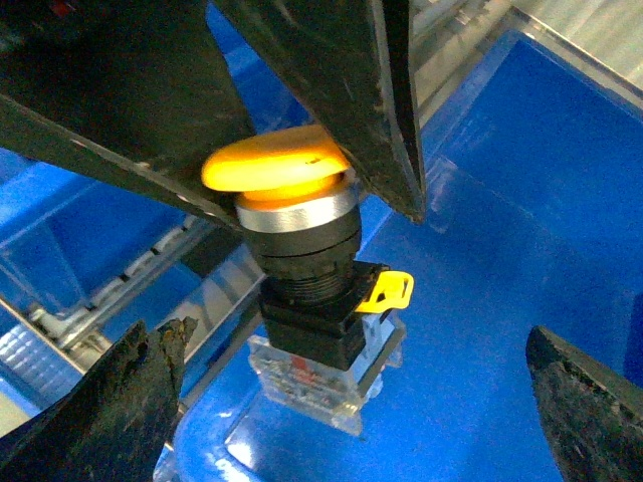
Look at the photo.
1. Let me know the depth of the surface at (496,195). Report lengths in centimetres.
51.5 centimetres
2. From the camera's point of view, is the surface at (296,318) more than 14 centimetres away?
No
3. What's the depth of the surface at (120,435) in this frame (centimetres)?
7.4 centimetres
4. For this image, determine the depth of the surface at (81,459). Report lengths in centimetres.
6.5 centimetres
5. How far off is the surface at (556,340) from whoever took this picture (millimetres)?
90 millimetres
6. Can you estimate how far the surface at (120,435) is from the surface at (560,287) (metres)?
0.519 metres
